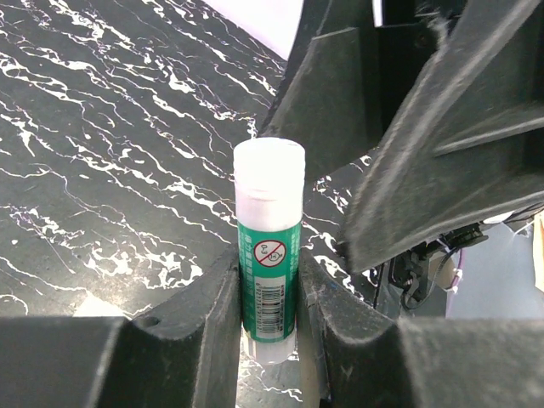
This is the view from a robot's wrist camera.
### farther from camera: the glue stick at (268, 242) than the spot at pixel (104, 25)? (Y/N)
N

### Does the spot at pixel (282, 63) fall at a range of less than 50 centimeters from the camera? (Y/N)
N

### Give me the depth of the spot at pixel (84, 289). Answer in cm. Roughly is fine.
37 centimeters

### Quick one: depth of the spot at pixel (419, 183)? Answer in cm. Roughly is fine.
9 centimeters

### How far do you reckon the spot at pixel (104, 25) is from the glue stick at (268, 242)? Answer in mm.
597 millimeters

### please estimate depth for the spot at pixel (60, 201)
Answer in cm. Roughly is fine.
40 centimeters

